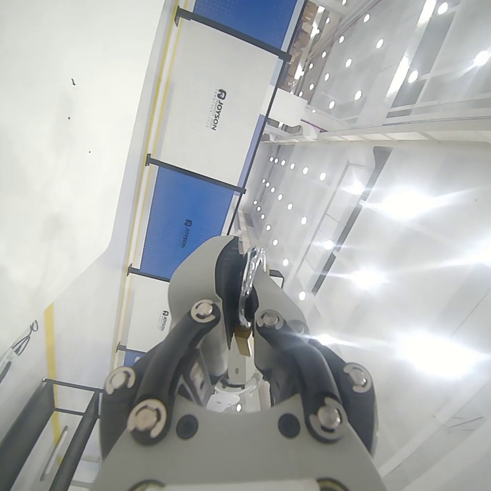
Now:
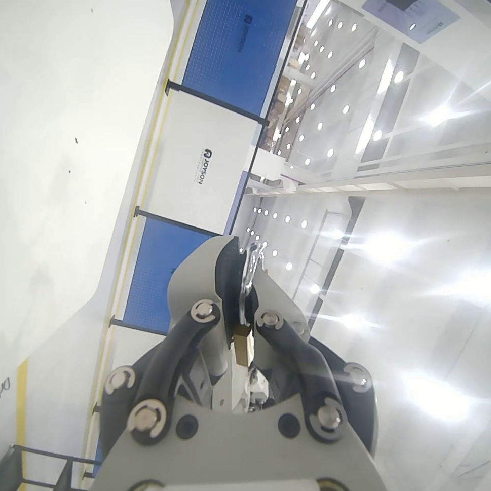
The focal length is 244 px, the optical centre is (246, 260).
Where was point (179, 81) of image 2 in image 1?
[190, 8]
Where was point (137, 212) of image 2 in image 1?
[148, 160]
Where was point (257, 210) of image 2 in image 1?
[274, 159]
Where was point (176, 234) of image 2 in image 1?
[189, 184]
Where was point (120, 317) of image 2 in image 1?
[137, 266]
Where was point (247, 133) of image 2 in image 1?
[266, 69]
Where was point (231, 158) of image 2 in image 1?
[248, 100]
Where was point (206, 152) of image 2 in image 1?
[220, 92]
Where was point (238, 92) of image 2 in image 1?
[257, 20]
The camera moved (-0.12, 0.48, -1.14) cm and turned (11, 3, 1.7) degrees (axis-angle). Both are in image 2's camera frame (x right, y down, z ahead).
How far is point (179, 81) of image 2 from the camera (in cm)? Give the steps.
In image 1: (190, 8)
Lens distortion: too large to triangulate
Depth by eye ≈ 248.0 cm
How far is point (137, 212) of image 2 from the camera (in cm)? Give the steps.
In image 1: (148, 160)
Lens distortion: small
Corrected for the turn = (148, 160) rotated by (-11, -3, -1.7) degrees = (137, 213)
Shift in y = 213 − 212 = 1 px, too small to triangulate
Depth by eye ≈ 283.1 cm
